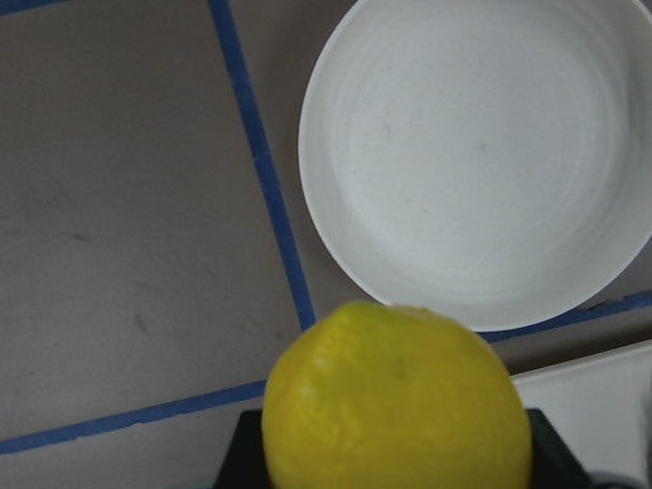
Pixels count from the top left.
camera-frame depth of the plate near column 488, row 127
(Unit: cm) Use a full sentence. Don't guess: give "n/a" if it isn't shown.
The distance between the lens and the plate near column 488, row 127 is 31.3 cm.
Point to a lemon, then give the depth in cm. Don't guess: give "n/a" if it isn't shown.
column 396, row 421, 13.0 cm
